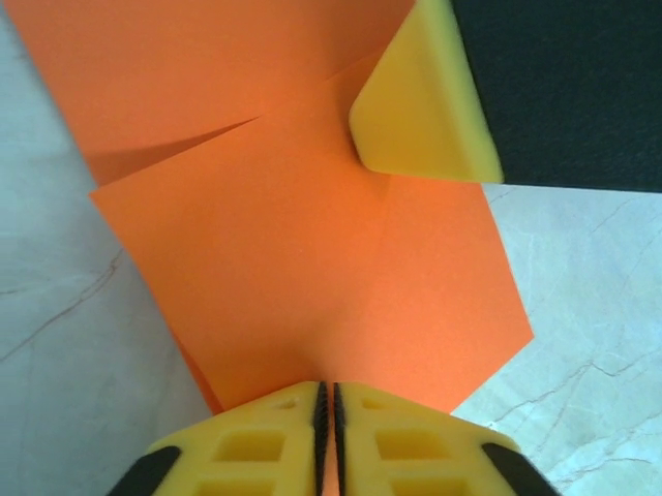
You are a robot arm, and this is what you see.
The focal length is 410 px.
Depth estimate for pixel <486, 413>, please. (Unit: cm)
12.0cm
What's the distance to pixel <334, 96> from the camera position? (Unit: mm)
99mm
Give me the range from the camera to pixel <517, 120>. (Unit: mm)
64mm
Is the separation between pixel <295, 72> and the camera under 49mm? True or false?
false
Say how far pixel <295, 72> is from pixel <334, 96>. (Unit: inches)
0.4in
